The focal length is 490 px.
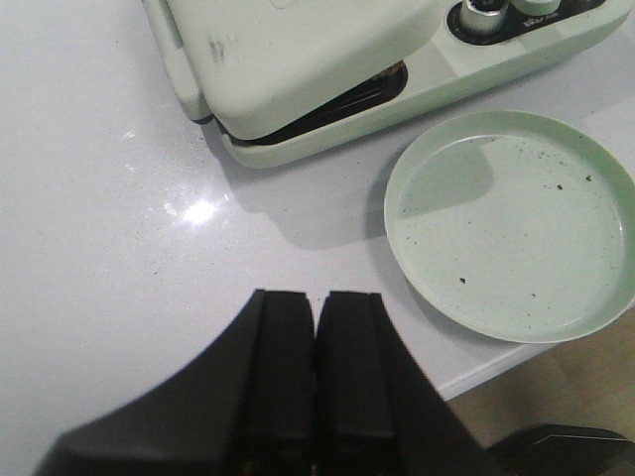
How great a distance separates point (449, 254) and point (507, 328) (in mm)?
64

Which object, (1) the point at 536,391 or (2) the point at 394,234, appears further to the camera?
(1) the point at 536,391

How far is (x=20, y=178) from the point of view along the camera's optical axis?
41.8 centimetres

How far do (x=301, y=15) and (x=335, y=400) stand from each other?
0.939ft

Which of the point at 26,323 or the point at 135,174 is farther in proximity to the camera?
the point at 135,174

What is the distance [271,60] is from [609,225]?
0.271 m

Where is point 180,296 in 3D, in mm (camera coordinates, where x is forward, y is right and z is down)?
(364, -103, 60)

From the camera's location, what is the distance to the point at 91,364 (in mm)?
346

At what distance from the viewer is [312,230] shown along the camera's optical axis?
38.1cm

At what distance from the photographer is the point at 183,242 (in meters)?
0.383

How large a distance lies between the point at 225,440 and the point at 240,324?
35mm

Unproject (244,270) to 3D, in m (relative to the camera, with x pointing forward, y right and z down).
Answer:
(0.370, -0.056, 0.041)

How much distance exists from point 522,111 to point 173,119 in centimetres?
29.6

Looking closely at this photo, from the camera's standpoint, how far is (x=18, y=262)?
383mm

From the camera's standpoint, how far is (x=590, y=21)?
37.6cm

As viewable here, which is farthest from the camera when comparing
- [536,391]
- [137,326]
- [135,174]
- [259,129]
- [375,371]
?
[536,391]

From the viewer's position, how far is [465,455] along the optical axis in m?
0.066

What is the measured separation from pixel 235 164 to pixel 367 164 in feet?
0.365

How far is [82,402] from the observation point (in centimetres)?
33.5

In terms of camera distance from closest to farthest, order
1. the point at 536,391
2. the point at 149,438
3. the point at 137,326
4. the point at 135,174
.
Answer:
the point at 149,438 → the point at 137,326 → the point at 135,174 → the point at 536,391

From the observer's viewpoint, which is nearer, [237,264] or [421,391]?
[421,391]

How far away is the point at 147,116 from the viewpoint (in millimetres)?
440

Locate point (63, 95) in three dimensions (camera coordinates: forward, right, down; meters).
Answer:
(0.456, -0.236, -0.112)
